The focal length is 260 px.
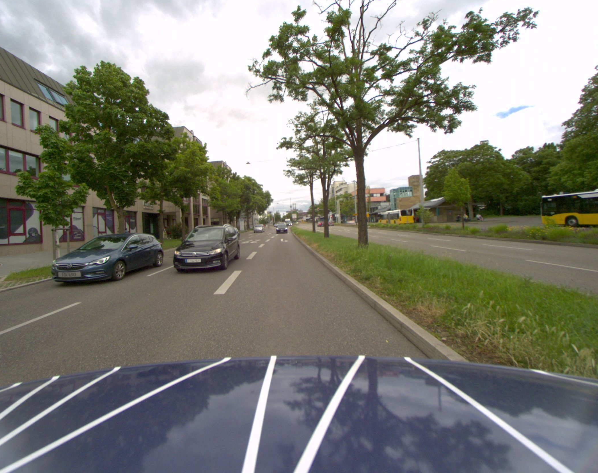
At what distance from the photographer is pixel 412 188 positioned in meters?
68.1

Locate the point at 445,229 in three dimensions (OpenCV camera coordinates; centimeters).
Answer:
(1447, -78, 2777)

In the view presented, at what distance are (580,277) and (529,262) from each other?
8.36 ft

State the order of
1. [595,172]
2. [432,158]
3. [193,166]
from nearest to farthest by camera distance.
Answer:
[193,166] → [595,172] → [432,158]

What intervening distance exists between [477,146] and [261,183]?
47424mm

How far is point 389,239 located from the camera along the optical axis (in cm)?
2240

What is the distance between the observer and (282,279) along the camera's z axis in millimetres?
7926

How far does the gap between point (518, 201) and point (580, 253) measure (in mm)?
61219

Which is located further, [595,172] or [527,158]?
[527,158]

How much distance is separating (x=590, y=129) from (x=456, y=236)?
17.0m

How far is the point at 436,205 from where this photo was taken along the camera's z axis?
50003 millimetres

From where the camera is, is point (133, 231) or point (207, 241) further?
point (133, 231)

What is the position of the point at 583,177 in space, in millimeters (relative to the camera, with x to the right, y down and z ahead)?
(25750, -5478, 26419)

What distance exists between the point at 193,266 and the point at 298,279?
3498 millimetres

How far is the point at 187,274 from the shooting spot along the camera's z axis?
905 cm

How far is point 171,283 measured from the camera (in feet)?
25.1

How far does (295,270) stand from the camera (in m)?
9.28

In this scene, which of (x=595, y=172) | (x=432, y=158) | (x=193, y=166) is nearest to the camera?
(x=193, y=166)

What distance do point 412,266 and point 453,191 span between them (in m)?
20.3

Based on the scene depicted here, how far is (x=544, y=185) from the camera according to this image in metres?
55.9

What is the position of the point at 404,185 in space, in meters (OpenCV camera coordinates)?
(25.78, -12.81, 67.83)

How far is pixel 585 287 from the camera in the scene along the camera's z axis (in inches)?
259

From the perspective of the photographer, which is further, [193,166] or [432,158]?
[432,158]
